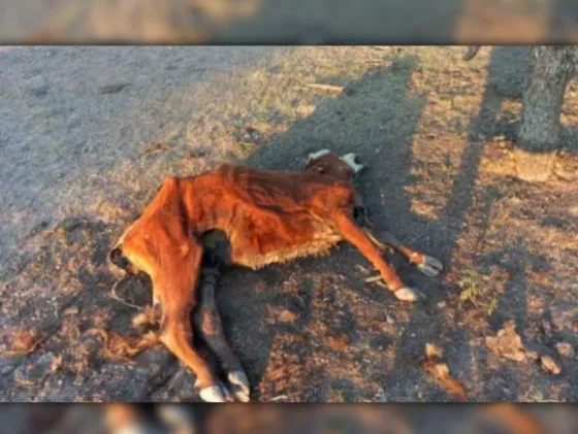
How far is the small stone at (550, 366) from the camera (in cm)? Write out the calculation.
Endpoints: (540, 356), (558, 374)
Real size ≈ 13.7 cm
Size in pixels = √((558 - 540)² + (374 - 356)²) = 25 px
Focal length ≈ 660 px
Distance = focal length · real size / size in pixels = 660 · 13.7 / 25 = 361.7 cm
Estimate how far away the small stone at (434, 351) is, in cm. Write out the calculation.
Endpoints: (424, 350), (442, 350)
Real size ≈ 9.7 cm
Size in pixels = 442 - 424 = 18 px
Distance = focal length · real size / size in pixels = 660 · 9.7 / 18 = 355.7 cm
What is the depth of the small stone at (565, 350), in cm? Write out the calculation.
Endpoints: (556, 349), (574, 349)
Real size ≈ 9.8 cm
Size in pixels = 574 - 556 = 18 px
Distance = focal length · real size / size in pixels = 660 · 9.8 / 18 = 359.3 cm
